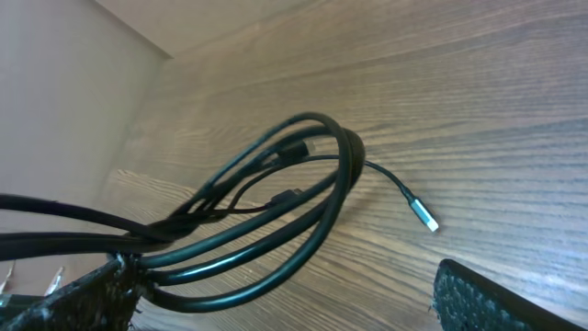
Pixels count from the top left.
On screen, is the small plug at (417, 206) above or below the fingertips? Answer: above
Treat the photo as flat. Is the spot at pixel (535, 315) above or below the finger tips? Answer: below
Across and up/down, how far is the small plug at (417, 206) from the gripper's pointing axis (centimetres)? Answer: 11.3 centimetres to the right, 7.5 centimetres down
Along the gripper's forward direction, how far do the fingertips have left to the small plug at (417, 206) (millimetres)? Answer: 158 millimetres
